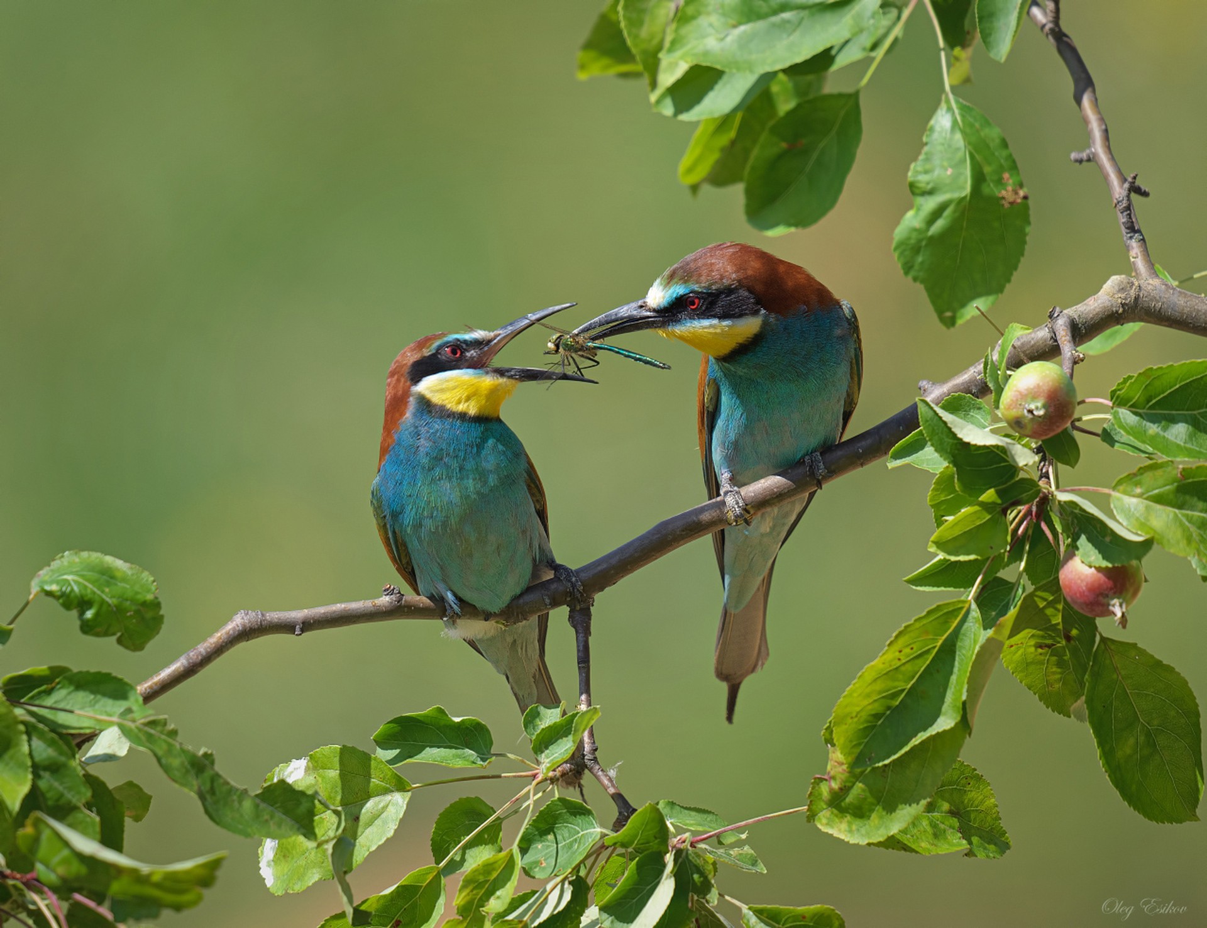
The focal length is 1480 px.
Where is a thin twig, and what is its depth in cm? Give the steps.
Location: (584, 703)
Endpoints: (574, 598), (616, 830)
Apparent size = √((616 − 574)² + (830 − 598)²) = 236 px
Actual size ≈ 10.2 cm
Distance from the camera = focal length × actual size / apparent size = 1480 × 10.2 / 236 = 64.0 cm
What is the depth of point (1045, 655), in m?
0.544
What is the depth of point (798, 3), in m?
0.632
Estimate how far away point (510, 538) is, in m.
0.867
